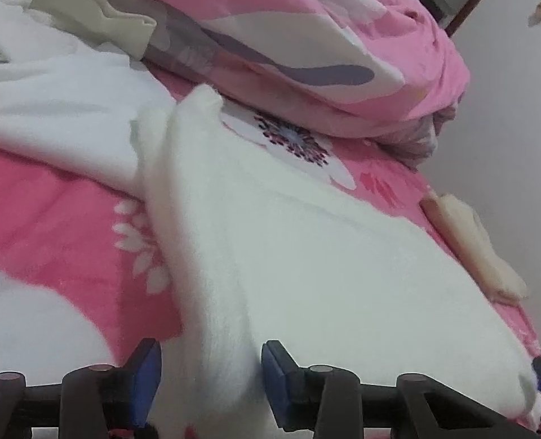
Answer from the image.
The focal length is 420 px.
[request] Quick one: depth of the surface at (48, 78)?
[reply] 25.0 centimeters
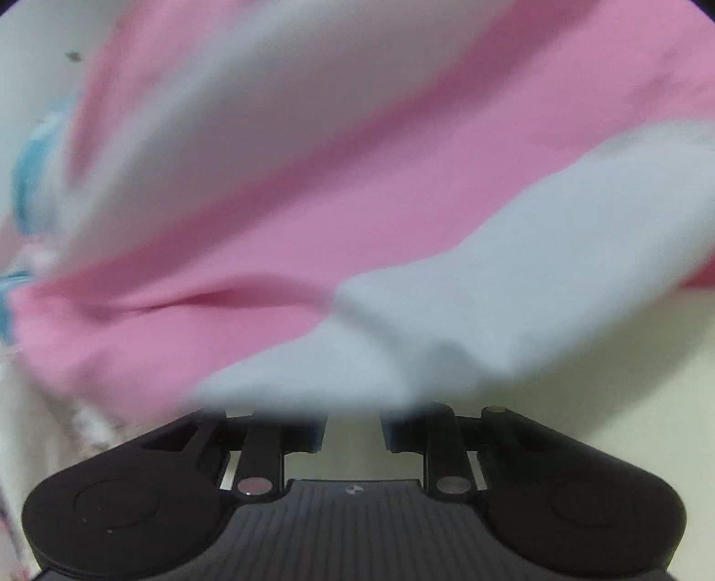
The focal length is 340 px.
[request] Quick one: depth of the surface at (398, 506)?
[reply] 4.8 centimeters
